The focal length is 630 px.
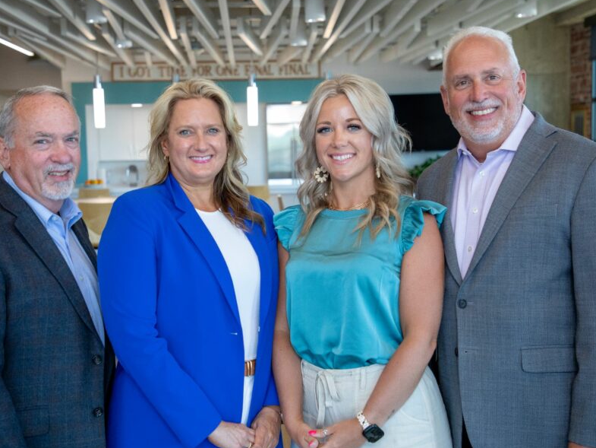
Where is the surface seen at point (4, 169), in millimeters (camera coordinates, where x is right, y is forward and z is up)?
(-880, 1886, 164)

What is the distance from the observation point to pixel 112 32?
10.1 metres

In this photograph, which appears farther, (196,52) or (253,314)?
(196,52)

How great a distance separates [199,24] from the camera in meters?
10.1

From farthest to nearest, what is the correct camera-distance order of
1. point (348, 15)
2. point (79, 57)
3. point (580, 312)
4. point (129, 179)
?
point (129, 179) → point (79, 57) → point (348, 15) → point (580, 312)

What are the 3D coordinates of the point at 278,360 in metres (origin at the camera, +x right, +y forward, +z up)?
(-0.06, 2.00, -0.43)

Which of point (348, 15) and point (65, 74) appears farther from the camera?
point (65, 74)

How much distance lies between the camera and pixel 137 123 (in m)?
13.7

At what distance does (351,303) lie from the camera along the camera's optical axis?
1.84 meters

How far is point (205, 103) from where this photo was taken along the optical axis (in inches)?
78.2

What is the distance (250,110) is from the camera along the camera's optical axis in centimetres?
910

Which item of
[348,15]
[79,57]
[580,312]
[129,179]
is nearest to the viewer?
[580,312]

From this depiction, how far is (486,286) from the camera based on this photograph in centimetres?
183

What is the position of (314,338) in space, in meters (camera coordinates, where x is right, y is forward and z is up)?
(0.05, 1.91, -0.34)

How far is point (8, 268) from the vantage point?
1.63 m

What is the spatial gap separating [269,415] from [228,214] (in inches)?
25.2

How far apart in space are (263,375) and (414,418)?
472 mm

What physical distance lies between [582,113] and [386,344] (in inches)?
473

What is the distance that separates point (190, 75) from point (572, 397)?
12839 mm

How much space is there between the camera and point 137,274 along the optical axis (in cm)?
176

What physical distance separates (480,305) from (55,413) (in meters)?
1.21

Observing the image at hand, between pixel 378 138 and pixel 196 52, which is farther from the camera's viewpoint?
pixel 196 52

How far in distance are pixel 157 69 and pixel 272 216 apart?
40.7 ft
